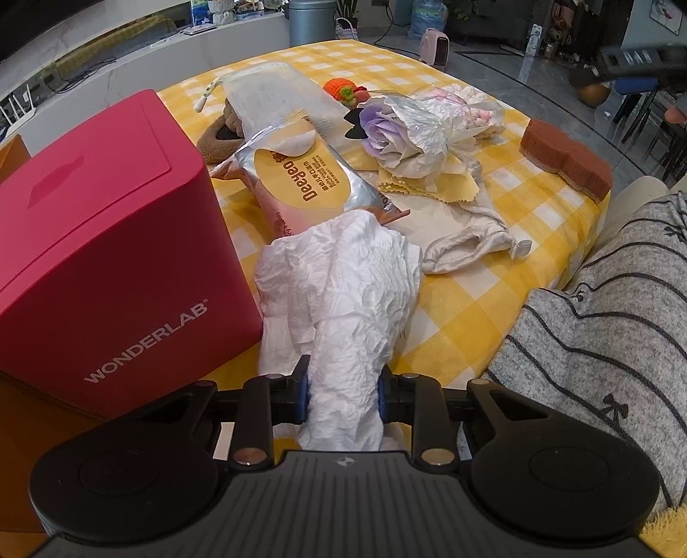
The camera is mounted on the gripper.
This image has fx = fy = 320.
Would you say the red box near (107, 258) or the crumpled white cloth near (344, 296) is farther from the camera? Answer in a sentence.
The crumpled white cloth is the farther one.
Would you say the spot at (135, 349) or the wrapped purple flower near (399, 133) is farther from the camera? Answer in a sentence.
The wrapped purple flower near (399, 133) is the farther one.
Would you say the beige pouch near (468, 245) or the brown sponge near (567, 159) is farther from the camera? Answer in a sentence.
The brown sponge is the farther one.
